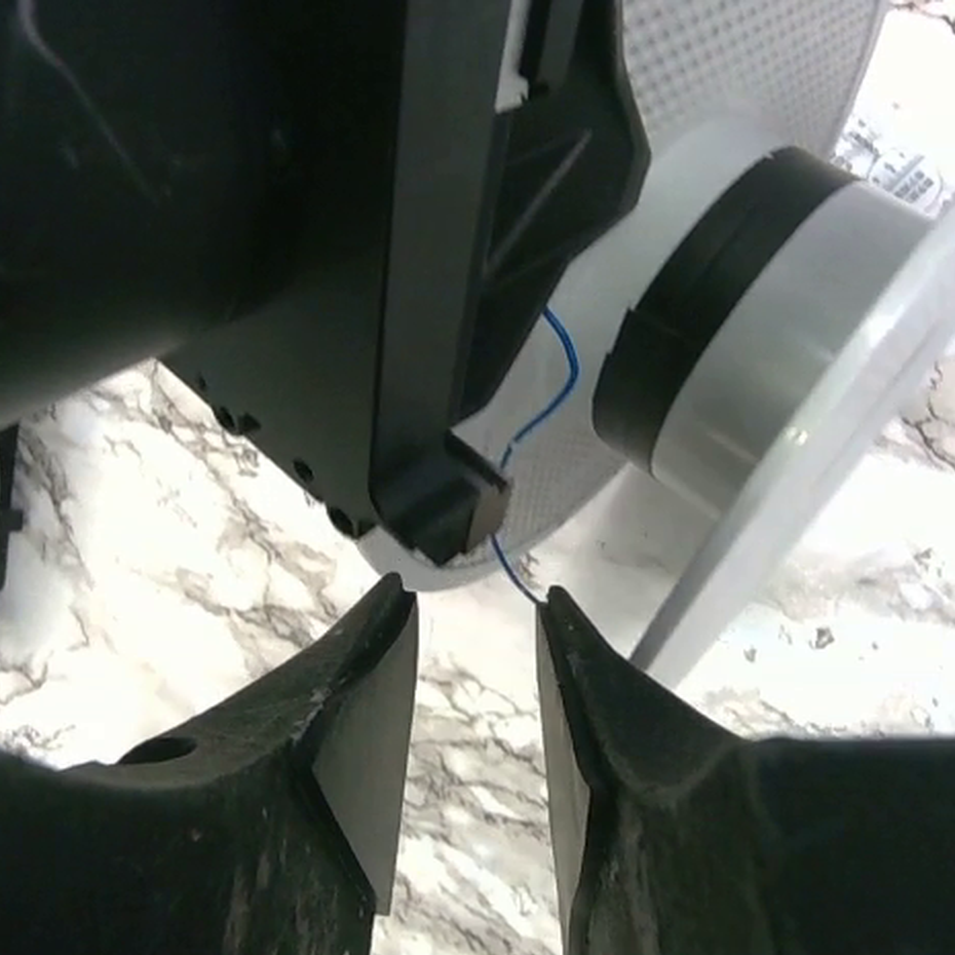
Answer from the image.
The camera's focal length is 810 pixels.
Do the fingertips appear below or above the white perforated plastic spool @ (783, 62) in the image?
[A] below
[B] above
[A] below
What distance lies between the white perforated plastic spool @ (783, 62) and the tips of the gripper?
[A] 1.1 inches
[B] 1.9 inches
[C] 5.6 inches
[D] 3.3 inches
[C] 5.6 inches
